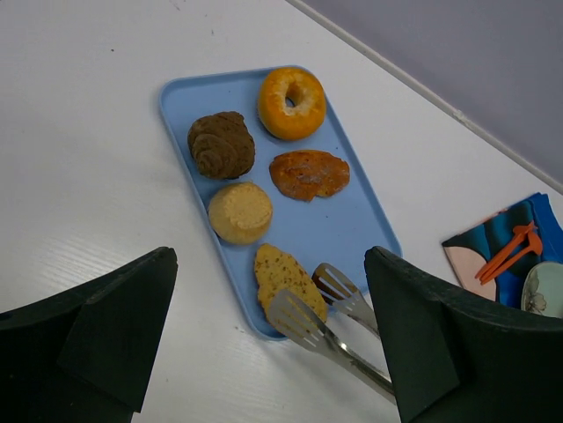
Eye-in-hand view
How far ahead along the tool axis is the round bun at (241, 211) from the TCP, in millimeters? 134
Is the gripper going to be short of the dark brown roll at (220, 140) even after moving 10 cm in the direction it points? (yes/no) yes
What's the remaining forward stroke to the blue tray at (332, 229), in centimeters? 16.8
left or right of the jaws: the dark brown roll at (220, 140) left
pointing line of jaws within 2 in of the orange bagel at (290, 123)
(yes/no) no
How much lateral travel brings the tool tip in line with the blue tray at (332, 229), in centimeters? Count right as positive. +6.6
